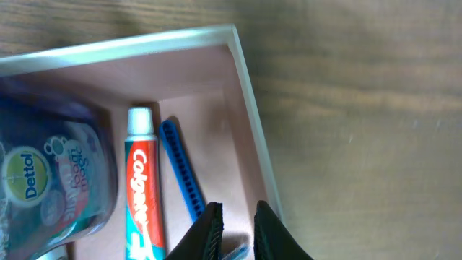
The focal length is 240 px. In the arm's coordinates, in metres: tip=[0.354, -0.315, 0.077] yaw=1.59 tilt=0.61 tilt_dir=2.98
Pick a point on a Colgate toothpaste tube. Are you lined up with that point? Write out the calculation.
Colgate toothpaste tube: pixel (145, 248)
Going straight down, the gripper lands at: (217, 190)
Error right in the image ≈ -0.047 m
Error up in the image ≈ -0.035 m
Image right, in the arm's axes = (cos(yaw), sin(yaw)) = (cos(1.59), sin(1.59)) = (-0.019, 1.000)
Image up, in the arm's axes = (-sin(yaw), cos(yaw)) = (-1.000, -0.019)
Move = error right * image right + error up * image up = -0.047 * (-0.019, 1.000) + (-0.035) * (-1.000, -0.019) = (0.036, -0.046) m
New position = tip + move = (0.354, -0.315) + (0.036, -0.046) = (0.390, -0.361) m
Distance to move = sqrt(0.036^2 + (-0.046)^2) = 0.058 m
Lined up (within 0.02 m)? 0.058 >= 0.02, so no
